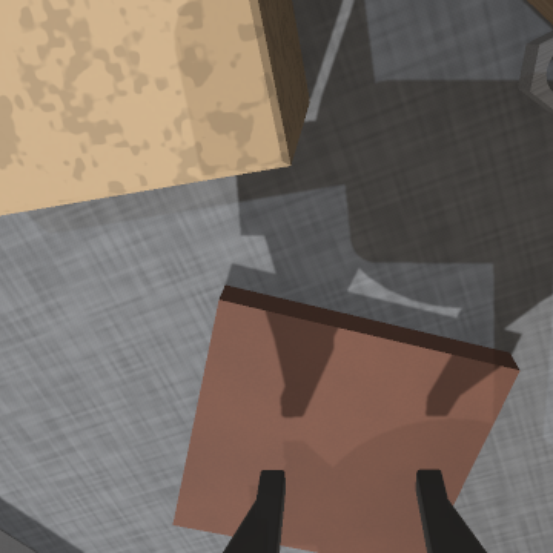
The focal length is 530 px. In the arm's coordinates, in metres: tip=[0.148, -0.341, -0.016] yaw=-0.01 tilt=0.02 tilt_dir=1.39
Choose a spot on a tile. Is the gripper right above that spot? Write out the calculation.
Tile: at (334, 423)
Going straight down, the gripper lands at: (348, 437)
Gap right in the image ≈ -0.004 m
Gap up in the image ≈ 0.005 m
Image right, in the arm's axes = (cos(yaw), sin(yaw)) = (cos(-0.01), sin(-0.01)) = (1.000, -0.010)
Image up, in the arm's axes = (-sin(yaw), cos(yaw)) = (0.010, 1.000)
Move = gap right × image right + gap up × image up = -0.004 × (1.000, -0.010) + 0.005 × (0.010, 1.000) = (-0.004, 0.005) m
New position = tip + move = (0.148, -0.341) + (-0.004, 0.005) = (0.144, -0.336) m
Distance to move = √((-0.004)² + 0.005²) = 0.006 m
Lined up (within 0.02 m)? 0.006 < 0.02, so yes
